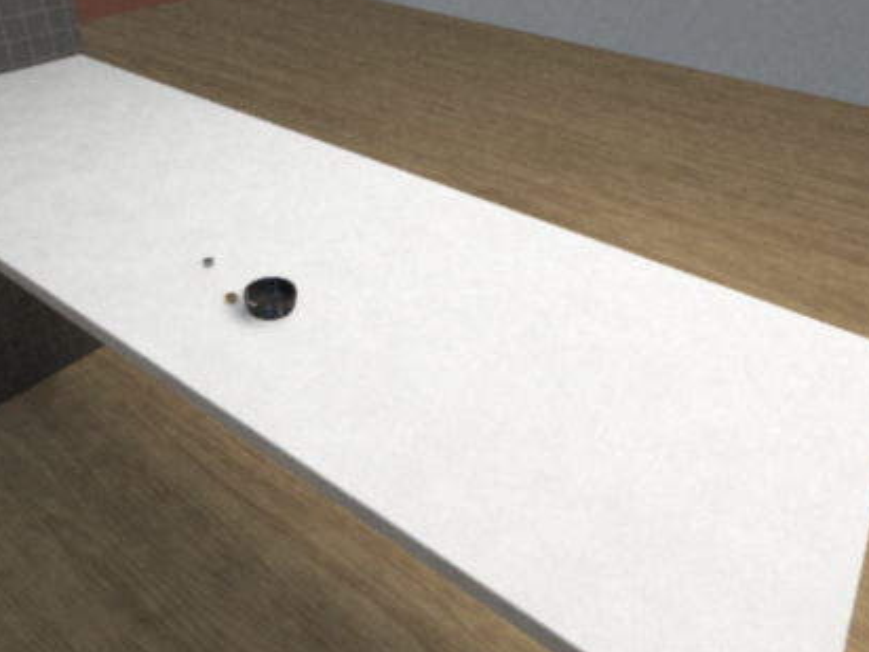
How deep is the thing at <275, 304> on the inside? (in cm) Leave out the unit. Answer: 2
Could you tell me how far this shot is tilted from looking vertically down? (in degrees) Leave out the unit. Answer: 51
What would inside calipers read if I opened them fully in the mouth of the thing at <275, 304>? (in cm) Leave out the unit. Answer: 6
